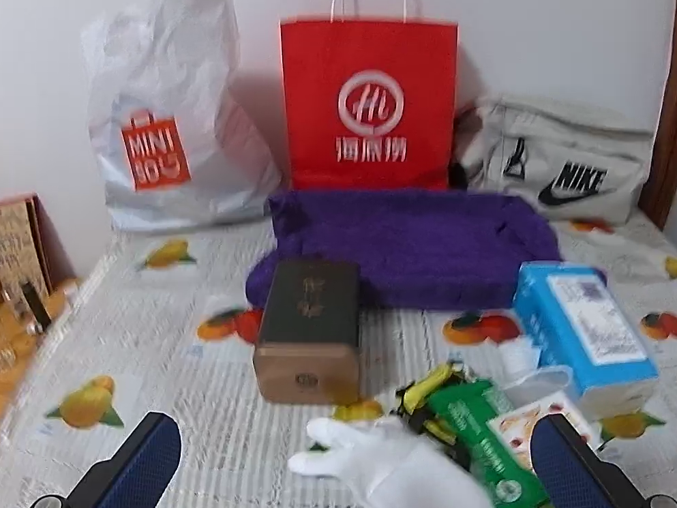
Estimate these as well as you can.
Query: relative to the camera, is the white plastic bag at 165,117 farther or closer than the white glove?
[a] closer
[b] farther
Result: b
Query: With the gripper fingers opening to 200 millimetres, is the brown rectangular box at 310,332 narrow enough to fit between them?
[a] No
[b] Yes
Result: b
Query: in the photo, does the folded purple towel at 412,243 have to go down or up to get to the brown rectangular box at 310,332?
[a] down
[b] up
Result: a
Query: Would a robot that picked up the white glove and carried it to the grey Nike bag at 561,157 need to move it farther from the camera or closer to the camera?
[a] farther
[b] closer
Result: a
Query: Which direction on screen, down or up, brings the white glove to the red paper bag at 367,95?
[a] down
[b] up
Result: b
